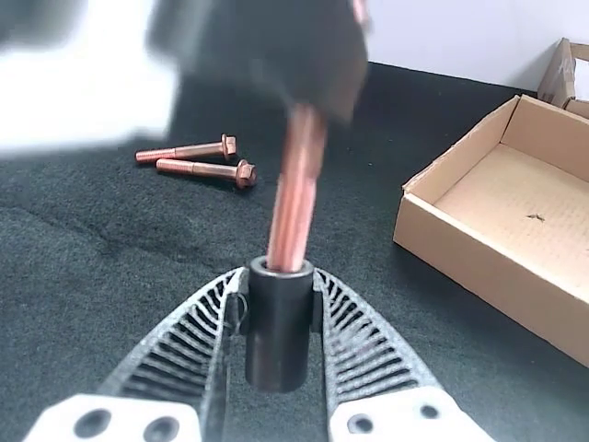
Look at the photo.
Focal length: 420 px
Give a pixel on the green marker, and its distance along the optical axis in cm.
There isn't a green marker in this view.
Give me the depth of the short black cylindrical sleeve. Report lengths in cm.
Close to 11.9 cm.
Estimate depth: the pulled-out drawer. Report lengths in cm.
I don't see the pulled-out drawer anywhere in the frame.
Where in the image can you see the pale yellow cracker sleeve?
I don't see any pale yellow cracker sleeve in this image.
